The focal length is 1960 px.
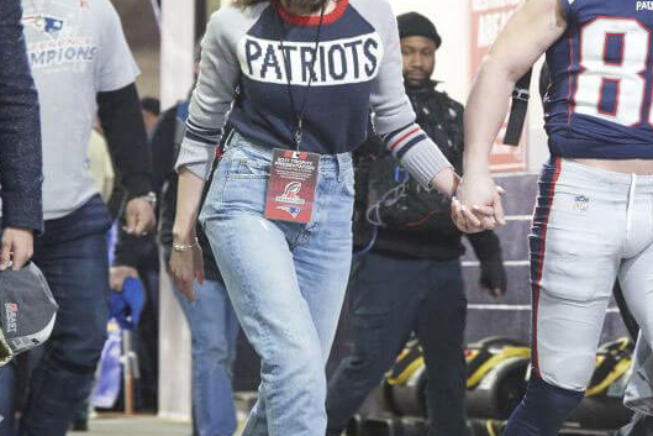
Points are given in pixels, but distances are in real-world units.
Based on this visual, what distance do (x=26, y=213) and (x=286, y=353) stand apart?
31.7 inches

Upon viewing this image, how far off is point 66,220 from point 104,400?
18.3ft

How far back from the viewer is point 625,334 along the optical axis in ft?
28.3

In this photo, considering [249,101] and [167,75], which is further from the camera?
[167,75]

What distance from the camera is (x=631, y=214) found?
4328mm

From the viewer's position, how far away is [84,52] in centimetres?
612

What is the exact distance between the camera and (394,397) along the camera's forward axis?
895 centimetres

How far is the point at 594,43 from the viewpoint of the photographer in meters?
4.35

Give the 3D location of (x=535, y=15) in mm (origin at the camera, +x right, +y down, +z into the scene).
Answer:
(470, -457, 4399)

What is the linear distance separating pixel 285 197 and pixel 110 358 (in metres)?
7.26

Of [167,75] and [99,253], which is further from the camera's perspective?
[167,75]

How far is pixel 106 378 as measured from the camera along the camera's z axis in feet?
37.4

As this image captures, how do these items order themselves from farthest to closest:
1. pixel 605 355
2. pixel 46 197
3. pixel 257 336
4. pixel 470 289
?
pixel 470 289
pixel 605 355
pixel 46 197
pixel 257 336

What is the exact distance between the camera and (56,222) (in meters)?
5.98

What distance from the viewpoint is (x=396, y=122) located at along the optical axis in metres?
4.41

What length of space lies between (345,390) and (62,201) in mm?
1235

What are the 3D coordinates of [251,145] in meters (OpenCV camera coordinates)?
(-0.16, -0.16, 4.30)

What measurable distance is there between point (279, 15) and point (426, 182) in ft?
1.64

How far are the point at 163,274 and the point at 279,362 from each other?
7064 mm

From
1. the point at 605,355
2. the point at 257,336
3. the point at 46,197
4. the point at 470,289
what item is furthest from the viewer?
the point at 470,289

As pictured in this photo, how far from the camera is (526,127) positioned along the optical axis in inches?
375

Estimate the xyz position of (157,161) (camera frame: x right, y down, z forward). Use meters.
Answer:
(-0.69, -0.23, 8.10)

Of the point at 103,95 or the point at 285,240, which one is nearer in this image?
the point at 285,240
